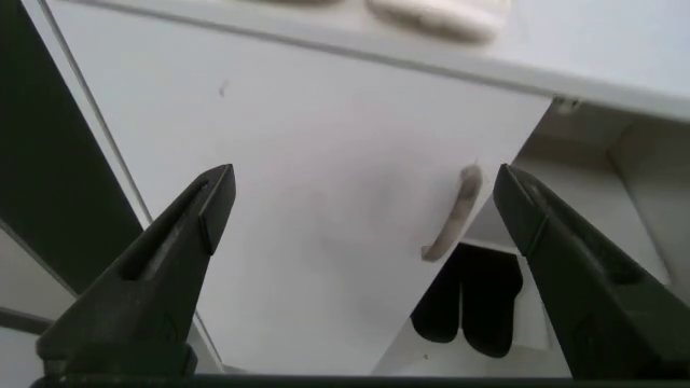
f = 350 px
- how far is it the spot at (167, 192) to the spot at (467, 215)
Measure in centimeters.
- 26.3 centimeters
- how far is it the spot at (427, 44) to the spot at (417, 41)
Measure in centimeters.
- 0.5 centimeters
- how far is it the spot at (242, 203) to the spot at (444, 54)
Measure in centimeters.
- 21.5 centimeters
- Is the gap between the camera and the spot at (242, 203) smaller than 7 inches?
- no
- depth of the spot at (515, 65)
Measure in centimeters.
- 18.4 centimeters
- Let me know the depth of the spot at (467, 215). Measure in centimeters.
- 26.5 centimeters
